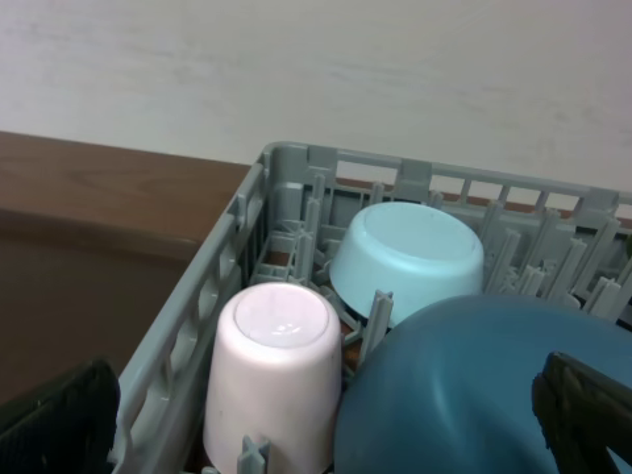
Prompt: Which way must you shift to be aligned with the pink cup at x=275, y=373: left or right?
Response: Left

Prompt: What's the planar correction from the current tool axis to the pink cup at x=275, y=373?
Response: 1.9cm to the left, then 5.6cm down

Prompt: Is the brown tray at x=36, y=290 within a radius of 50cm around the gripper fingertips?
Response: Yes

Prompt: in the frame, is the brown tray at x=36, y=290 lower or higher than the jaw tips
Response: Higher

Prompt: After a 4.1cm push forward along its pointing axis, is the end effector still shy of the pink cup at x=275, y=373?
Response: Yes

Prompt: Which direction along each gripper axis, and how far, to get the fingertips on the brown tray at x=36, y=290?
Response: 23.1cm to the left, then 11.2cm down, then 21.9cm forward

